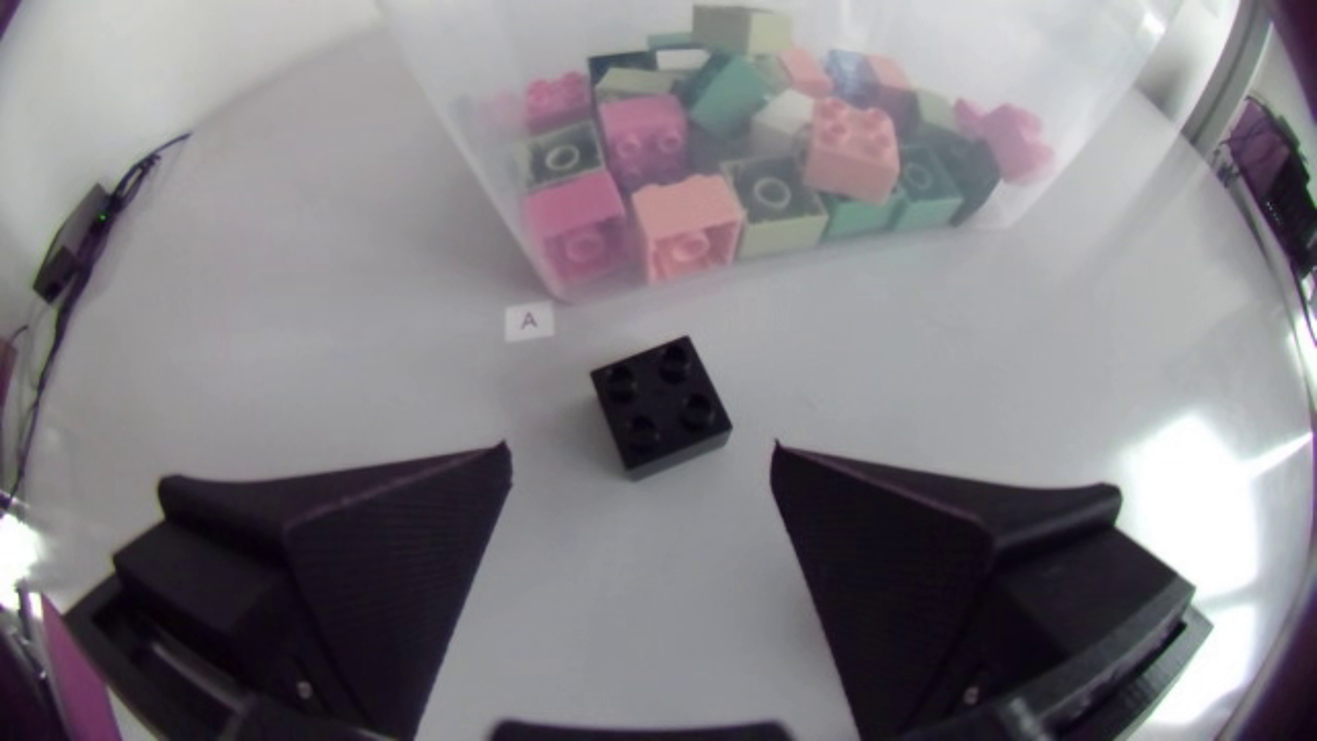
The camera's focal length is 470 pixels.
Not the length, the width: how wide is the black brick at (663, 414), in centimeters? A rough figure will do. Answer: 3 cm
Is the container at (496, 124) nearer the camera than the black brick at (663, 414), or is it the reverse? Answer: The container
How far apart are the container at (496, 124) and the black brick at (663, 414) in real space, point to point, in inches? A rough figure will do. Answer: 3 in
